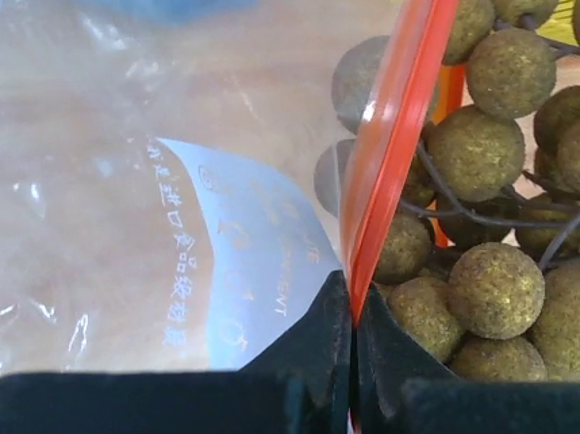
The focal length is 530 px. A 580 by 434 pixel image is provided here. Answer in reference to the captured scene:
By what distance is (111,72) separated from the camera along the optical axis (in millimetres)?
325

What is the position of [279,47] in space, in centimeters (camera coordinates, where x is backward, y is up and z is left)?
(-36.7, 11.6, 0.7)

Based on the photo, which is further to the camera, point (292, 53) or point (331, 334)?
point (292, 53)

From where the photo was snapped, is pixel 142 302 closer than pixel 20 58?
No

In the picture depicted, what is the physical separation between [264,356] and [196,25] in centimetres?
29.7

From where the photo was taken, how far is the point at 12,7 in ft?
0.994

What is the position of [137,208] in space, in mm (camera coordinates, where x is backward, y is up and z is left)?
(-335, 5, 92)

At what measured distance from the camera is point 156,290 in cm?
34.1

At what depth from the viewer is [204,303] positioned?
35.3cm

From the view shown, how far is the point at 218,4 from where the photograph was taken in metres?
0.326

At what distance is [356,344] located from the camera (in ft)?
0.326

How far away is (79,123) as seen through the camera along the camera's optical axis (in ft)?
1.047

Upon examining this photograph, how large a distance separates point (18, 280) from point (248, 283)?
13.0 centimetres

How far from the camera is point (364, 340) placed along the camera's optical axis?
0.097 m

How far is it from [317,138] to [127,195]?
0.134m

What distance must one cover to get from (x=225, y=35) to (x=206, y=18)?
0.051 ft

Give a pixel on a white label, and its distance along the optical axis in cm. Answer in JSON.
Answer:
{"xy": [233, 253], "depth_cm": 35.1}
